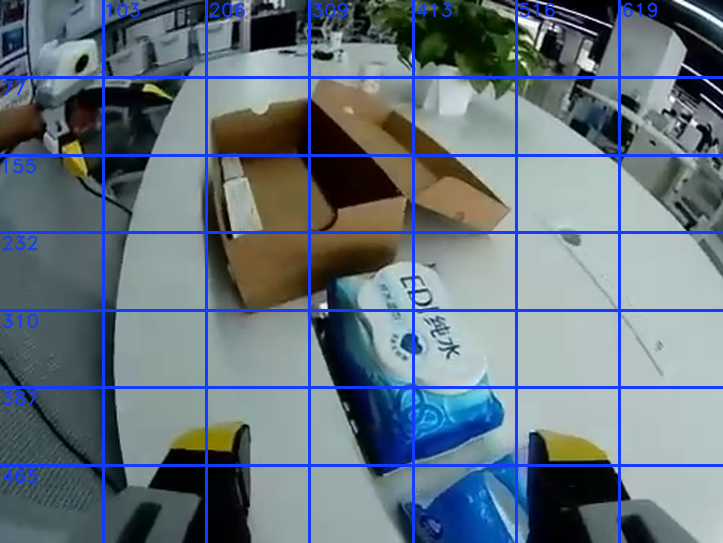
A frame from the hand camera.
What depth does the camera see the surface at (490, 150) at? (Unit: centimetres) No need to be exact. 55
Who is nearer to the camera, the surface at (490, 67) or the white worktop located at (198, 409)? white worktop located at (198, 409)
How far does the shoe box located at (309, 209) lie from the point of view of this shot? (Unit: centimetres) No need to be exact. 38
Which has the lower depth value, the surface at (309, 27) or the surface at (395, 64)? surface at (395, 64)
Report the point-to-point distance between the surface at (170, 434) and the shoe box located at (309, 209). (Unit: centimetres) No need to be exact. 29
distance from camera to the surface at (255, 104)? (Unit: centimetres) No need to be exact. 64
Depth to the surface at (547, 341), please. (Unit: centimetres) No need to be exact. 27
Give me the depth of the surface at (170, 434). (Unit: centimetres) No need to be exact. 19
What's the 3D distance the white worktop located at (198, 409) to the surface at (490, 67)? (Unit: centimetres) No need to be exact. 74
